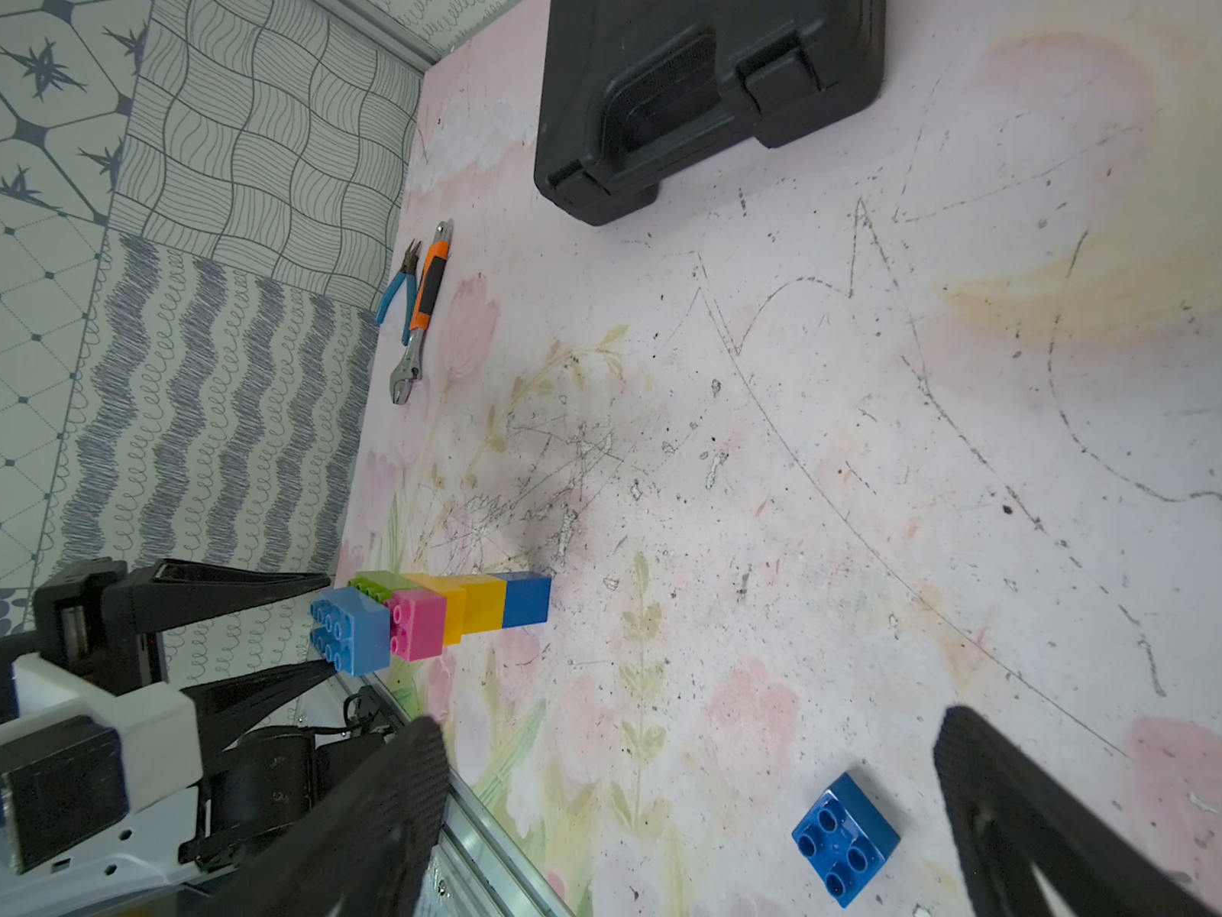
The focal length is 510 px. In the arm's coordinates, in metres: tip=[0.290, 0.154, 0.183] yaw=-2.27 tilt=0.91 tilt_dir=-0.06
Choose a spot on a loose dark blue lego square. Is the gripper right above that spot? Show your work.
Loose dark blue lego square: pixel (843, 837)
Going straight down, the gripper lands at: (925, 646)
Gap right in the picture ≈ -0.036 m
Gap up in the picture ≈ -0.075 m
Picture right, in the arm's axes = (cos(yaw), sin(yaw)) = (cos(-2.27), sin(-2.27)) = (-0.644, -0.765)
Picture up, in the arm's axes = (-sin(yaw), cos(yaw)) = (0.765, -0.644)
Move = gap right × picture right + gap up × picture up = -0.036 × (-0.644, -0.765) + (-0.075) × (0.765, -0.644) = (-0.034, 0.076) m
New position = tip + move = (0.290, 0.154) + (-0.034, 0.076) = (0.256, 0.230) m
Length of the move = √((-0.034)² + 0.076²) = 0.083 m
Lined up (within 0.02 m)? 0.083 ≥ 0.02, so no
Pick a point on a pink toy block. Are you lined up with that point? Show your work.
Pink toy block: pixel (434, 614)
Going straight down, the gripper lands at: (925, 646)
Gap right in the picture ≈ -0.247 m
Gap up in the picture ≈ 0.005 m
Picture right, in the arm's axes = (cos(yaw), sin(yaw)) = (cos(-2.27), sin(-2.27)) = (-0.644, -0.765)
Picture up, in the arm's axes = (-sin(yaw), cos(yaw)) = (0.765, -0.644)
Move = gap right × picture right + gap up × picture up = -0.247 × (-0.644, -0.765) + 0.005 × (0.765, -0.644) = (0.163, 0.186) m
New position = tip + move = (0.290, 0.154) + (0.163, 0.186) = (0.453, 0.340) m
Length of the move = √(0.163² + 0.186²) = 0.247 m
Lined up (within 0.02 m)? 0.247 ≥ 0.02, so no
